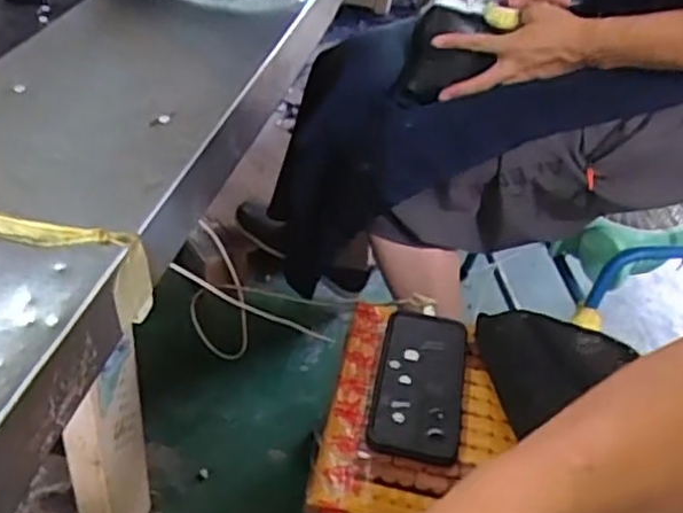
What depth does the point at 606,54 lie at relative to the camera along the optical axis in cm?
90.1

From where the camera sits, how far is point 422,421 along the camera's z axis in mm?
671

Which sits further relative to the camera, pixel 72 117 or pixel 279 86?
pixel 279 86

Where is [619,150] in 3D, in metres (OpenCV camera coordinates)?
(0.336, -0.129, 0.907)

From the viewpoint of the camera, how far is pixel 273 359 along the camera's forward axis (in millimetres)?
1342

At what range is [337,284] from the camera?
141.6 centimetres

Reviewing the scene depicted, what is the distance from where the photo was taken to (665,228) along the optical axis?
1.16m

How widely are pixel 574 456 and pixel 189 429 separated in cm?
93.4

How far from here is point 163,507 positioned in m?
1.10

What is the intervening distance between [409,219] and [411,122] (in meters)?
0.13

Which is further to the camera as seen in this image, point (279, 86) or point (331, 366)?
point (331, 366)

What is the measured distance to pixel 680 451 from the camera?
0.36 m

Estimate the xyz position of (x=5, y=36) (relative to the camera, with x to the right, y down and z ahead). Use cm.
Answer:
(-36.1, -23.6, 75.7)

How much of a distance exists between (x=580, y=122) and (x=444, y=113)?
0.17 meters

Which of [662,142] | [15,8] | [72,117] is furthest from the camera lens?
[662,142]

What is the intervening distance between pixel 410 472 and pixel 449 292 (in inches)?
36.86

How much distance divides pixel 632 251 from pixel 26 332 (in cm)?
90.5

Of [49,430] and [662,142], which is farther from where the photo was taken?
[662,142]

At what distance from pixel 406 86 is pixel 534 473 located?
732 millimetres

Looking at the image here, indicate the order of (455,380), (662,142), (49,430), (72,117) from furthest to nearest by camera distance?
1. (662,142)
2. (455,380)
3. (72,117)
4. (49,430)

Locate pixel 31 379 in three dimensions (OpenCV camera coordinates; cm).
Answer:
(-15.9, 6.3, 37.5)

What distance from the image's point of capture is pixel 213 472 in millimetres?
1159

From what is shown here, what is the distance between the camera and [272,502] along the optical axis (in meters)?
1.14
